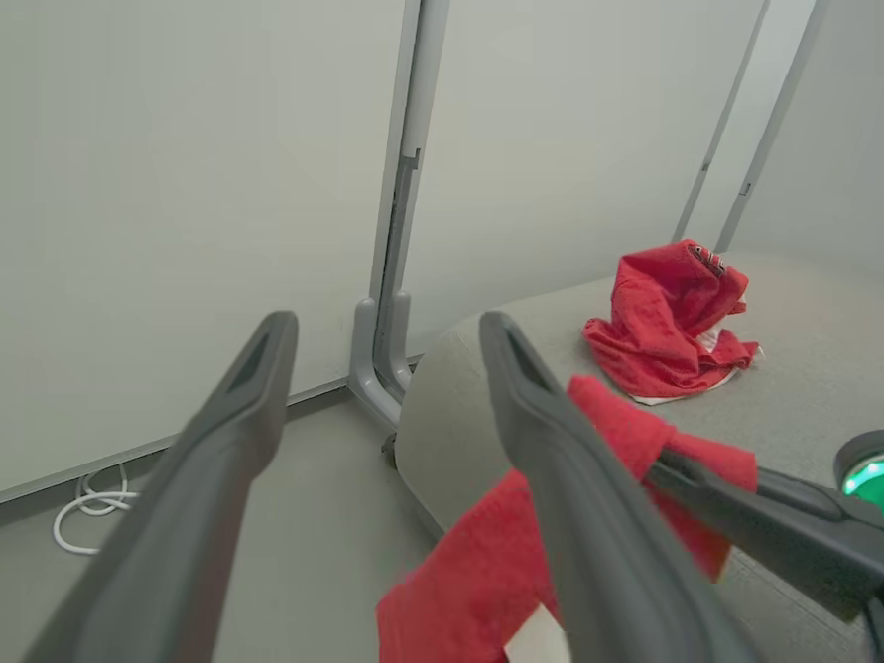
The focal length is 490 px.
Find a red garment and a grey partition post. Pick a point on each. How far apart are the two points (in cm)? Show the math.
Red garment: at (677, 289), depth: about 50.5 cm
Grey partition post: at (381, 314), depth: about 88.6 cm
Gap in the image plane: about 33.1 cm
Depth gap = 88.6 - 50.5 = 38.1 cm
Straight-line distance = sqrt(gap in the image plane^2 + depth gap^2) = sqrt(33.1^2 + 38.1^2) = 50.5 cm
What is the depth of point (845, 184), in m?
1.081
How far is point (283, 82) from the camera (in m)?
0.595
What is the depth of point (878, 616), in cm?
11.9
